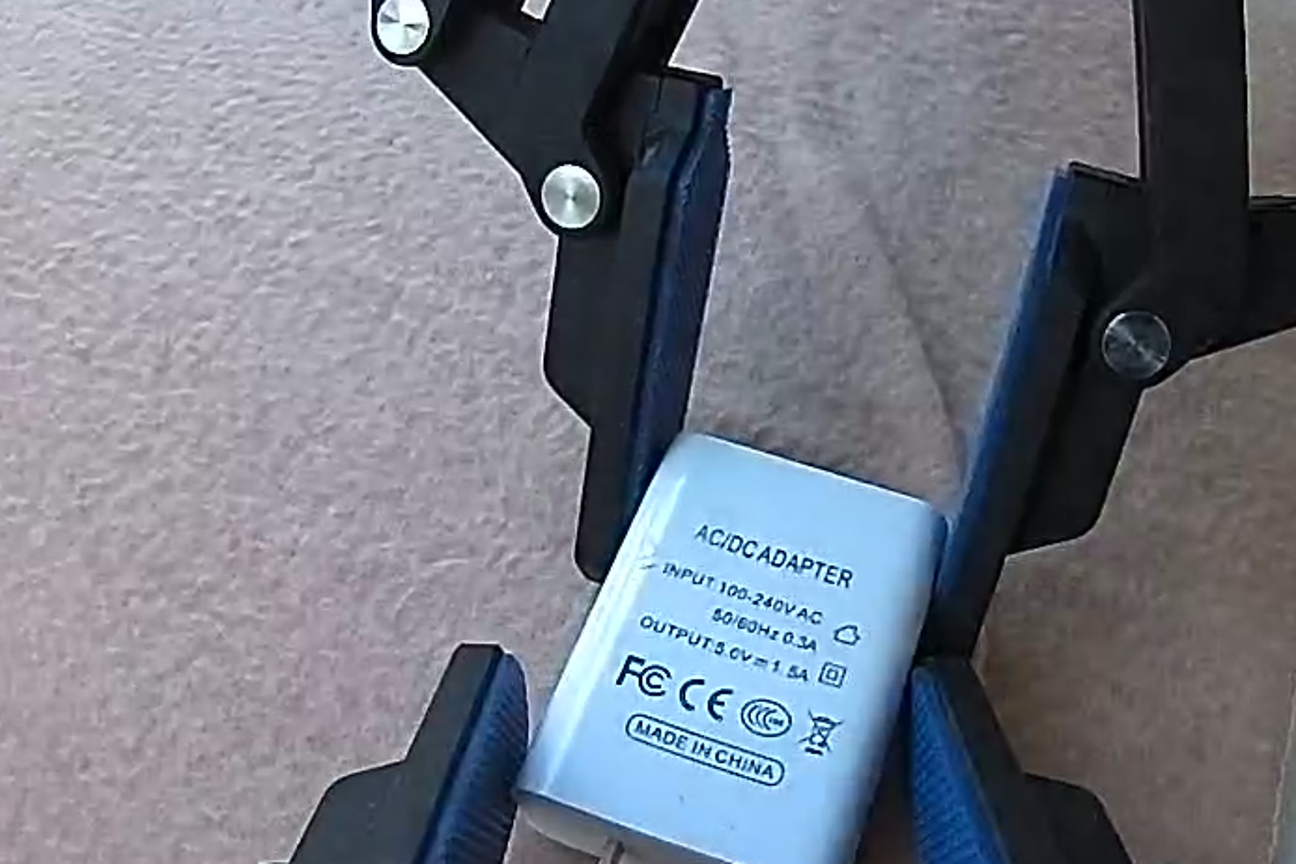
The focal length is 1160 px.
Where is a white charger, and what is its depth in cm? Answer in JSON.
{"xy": [710, 739], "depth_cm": 11.2}
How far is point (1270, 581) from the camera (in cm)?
14.6
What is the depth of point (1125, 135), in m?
0.193
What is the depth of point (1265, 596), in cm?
14.5
